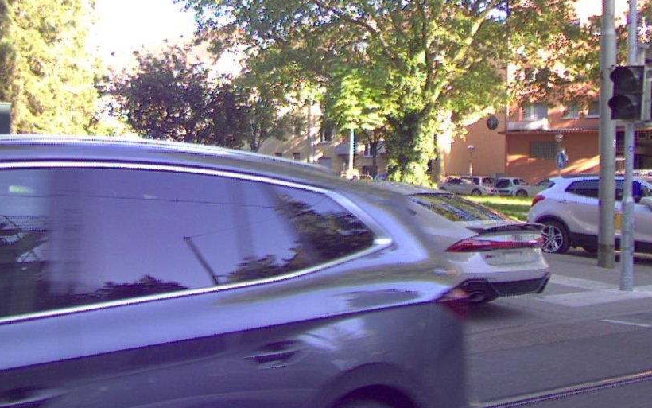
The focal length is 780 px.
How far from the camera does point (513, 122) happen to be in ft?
209

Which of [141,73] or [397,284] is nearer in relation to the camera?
[397,284]

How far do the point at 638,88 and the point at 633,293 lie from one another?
112 inches

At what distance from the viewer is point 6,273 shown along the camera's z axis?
9.99 ft

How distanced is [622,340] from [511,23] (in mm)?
35359

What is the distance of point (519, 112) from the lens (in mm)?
62964

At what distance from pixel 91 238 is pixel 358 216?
1.07 m

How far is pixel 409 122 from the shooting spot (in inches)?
1680

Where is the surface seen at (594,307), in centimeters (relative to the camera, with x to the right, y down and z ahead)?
(306, 115, 1011)

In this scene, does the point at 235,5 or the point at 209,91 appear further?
the point at 209,91

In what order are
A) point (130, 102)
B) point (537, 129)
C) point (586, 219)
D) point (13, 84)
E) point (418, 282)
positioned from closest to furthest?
point (418, 282), point (586, 219), point (13, 84), point (130, 102), point (537, 129)

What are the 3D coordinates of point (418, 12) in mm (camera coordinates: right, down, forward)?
(4010, -8373, 36777)

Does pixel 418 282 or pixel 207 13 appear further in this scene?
pixel 207 13

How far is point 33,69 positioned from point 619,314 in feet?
114

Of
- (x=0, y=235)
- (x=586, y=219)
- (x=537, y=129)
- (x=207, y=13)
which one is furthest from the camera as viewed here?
(x=537, y=129)

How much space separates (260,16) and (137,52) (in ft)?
31.4

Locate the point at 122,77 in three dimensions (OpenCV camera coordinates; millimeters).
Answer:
(-12512, -7497, 46723)

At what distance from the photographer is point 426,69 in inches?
1575

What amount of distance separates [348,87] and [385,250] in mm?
24338

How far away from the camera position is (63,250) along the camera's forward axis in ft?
8.35

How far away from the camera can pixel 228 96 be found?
50.1m

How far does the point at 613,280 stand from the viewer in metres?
12.3

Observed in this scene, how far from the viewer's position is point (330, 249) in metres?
3.13
